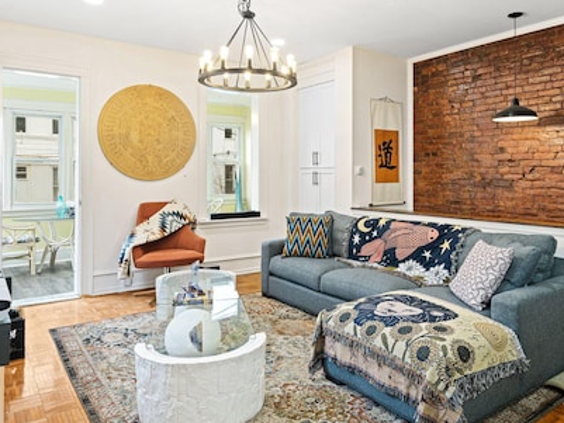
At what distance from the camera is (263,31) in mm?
4305

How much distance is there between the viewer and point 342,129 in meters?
4.90

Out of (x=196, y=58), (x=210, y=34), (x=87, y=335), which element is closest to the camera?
(x=87, y=335)

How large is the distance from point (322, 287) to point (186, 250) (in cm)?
166

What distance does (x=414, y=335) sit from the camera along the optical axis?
213 cm

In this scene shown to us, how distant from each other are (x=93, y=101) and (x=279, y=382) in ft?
11.4

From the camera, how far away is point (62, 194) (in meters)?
6.80

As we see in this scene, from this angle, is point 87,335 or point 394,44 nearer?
point 87,335

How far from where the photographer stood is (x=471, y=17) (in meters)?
3.80

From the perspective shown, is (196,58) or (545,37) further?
(196,58)

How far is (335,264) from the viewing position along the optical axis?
3.82m

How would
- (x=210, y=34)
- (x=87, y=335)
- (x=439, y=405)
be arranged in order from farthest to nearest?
(x=210, y=34), (x=87, y=335), (x=439, y=405)

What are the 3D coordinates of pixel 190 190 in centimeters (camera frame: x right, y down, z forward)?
(-104, -26, 521)

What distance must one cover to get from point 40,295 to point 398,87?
4.56 metres

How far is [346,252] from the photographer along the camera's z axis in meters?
4.05

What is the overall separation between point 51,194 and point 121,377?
4757 mm

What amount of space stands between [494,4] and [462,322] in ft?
9.20

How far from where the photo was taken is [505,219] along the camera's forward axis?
3.30 metres

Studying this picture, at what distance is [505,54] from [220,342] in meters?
3.97

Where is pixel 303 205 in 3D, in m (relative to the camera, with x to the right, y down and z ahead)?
(0.29, -0.08, 5.67)

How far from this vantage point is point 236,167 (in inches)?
298

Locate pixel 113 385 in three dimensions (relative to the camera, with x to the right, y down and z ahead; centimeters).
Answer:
(-97, 100, 272)

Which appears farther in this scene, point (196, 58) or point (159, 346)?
point (196, 58)
